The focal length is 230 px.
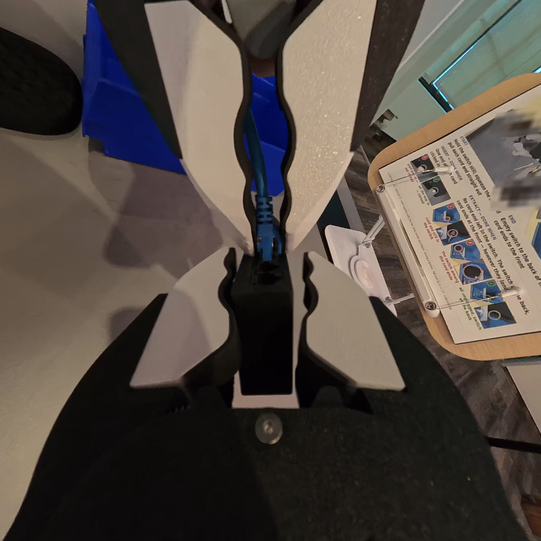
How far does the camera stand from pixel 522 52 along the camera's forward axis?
314.4 cm

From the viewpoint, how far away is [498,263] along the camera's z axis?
285mm

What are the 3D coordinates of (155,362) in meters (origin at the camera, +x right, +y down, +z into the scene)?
(-0.033, 0.026, 0.065)

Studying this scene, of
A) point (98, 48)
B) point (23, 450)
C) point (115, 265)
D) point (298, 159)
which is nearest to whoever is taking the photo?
point (298, 159)

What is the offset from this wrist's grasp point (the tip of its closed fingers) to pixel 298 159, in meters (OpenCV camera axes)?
(0.011, -0.032, -0.055)

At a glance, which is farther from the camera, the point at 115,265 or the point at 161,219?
the point at 161,219

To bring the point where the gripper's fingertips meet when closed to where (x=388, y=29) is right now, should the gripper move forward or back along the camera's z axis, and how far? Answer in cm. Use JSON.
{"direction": "back", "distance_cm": 7.6}

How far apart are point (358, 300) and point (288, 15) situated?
105mm

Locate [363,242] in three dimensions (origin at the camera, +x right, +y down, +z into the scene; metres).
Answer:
(0.210, -0.063, 0.511)

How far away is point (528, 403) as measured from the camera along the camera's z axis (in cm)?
270.8

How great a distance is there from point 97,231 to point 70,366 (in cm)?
13.4

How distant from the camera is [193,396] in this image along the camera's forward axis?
0.064 metres

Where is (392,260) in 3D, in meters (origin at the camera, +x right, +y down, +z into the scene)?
(1.215, -0.096, 2.252)

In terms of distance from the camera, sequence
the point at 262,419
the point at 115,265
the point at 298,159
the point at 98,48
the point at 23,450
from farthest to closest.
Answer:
1. the point at 98,48
2. the point at 115,265
3. the point at 23,450
4. the point at 298,159
5. the point at 262,419

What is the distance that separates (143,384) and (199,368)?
1.4 centimetres

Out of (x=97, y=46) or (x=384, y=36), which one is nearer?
(x=384, y=36)

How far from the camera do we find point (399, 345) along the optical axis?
72 mm

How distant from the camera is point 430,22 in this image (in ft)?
7.258

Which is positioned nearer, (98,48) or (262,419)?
(262,419)

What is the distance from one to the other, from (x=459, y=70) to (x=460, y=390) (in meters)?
4.160

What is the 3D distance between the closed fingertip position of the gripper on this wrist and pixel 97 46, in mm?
350

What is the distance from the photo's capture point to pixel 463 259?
0.996ft

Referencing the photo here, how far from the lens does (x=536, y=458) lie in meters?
2.338

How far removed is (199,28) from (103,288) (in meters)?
0.235

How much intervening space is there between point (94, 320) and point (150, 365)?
20.0 centimetres

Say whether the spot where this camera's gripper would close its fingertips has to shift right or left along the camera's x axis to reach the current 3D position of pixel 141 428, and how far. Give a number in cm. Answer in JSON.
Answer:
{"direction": "left", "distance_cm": 2.7}

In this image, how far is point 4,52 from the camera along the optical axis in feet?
0.784
